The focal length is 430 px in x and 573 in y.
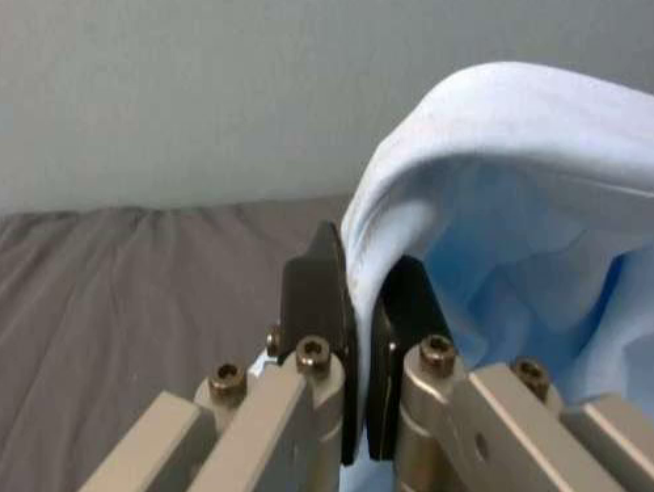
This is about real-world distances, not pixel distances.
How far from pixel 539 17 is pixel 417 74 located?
123 mm

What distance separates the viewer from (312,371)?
3.55 inches

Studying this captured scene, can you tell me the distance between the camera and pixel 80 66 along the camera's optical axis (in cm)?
49.5

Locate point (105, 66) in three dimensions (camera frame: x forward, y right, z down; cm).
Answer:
(49.3, -26.5, -16.1)

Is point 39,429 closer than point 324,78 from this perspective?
Yes

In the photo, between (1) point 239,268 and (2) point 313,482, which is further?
(1) point 239,268

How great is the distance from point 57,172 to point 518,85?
63.5cm

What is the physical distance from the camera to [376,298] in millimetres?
110

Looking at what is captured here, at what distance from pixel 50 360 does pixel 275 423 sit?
45.1 centimetres

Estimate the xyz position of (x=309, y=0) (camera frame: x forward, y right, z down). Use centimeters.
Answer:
(44.2, -1.8, -19.0)

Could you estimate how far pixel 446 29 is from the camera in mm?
451

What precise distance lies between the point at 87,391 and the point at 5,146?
0.339 metres

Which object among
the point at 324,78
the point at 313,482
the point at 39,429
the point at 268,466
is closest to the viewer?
the point at 268,466

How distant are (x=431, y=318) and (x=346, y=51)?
403 millimetres

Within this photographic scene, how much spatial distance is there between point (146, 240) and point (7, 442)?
0.762 ft

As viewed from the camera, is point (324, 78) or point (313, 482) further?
point (324, 78)

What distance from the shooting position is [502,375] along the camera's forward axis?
3.14 inches

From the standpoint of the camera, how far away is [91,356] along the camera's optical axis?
424 mm

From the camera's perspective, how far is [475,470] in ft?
0.258

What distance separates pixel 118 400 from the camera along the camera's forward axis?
0.393 m

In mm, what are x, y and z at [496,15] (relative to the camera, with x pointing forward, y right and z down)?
(440, 170, -174)

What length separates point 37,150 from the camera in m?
0.561

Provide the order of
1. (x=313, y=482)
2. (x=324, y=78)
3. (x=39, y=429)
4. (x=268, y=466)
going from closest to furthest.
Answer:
(x=268, y=466) → (x=313, y=482) → (x=39, y=429) → (x=324, y=78)
